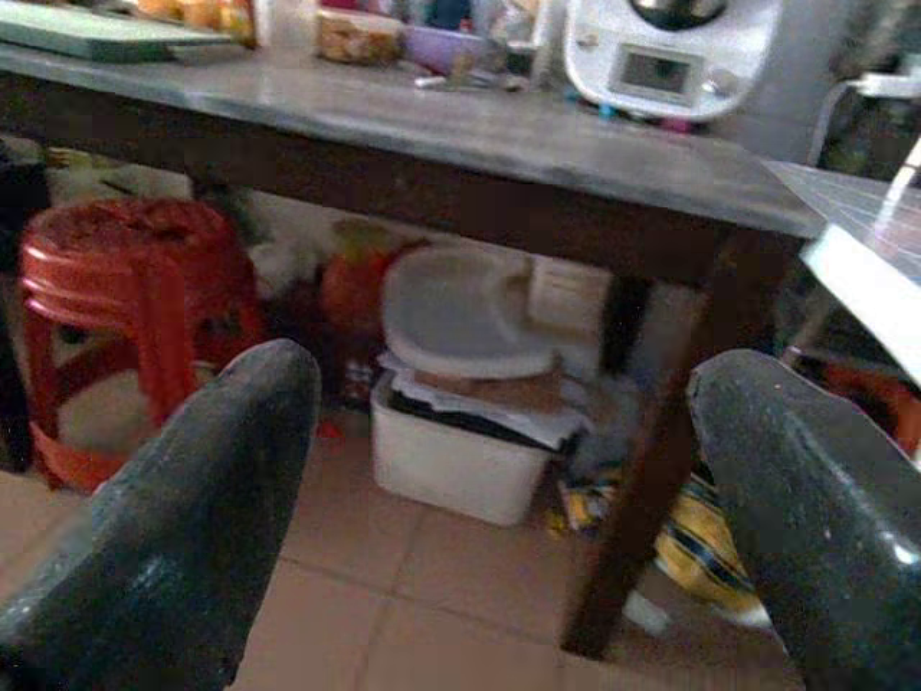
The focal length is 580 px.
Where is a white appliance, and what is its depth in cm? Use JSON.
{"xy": [695, 72], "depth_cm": 78.7}
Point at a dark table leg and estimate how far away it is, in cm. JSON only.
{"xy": [753, 262], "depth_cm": 51.3}
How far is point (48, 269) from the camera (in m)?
0.74
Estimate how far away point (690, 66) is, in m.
0.79
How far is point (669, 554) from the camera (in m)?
0.86
